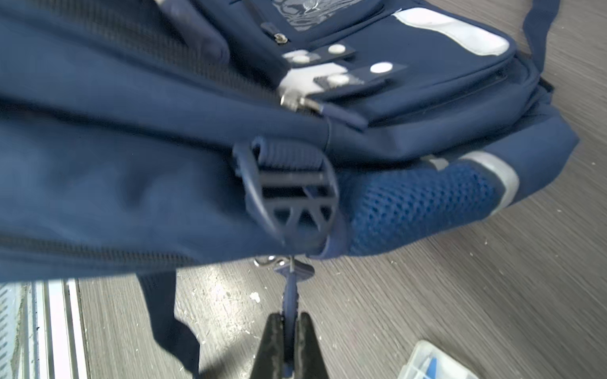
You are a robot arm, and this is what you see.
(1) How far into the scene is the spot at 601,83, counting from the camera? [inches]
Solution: The depth is 9.6 inches.
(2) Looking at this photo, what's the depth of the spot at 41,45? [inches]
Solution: It's 2.3 inches away.
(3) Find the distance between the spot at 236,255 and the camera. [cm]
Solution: It's about 9.0 centimeters away.
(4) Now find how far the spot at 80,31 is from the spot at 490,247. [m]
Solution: Best guess: 0.272 meters.
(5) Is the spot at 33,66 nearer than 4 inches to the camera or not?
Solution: yep
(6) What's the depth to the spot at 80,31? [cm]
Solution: 6.1 centimeters, roughly.
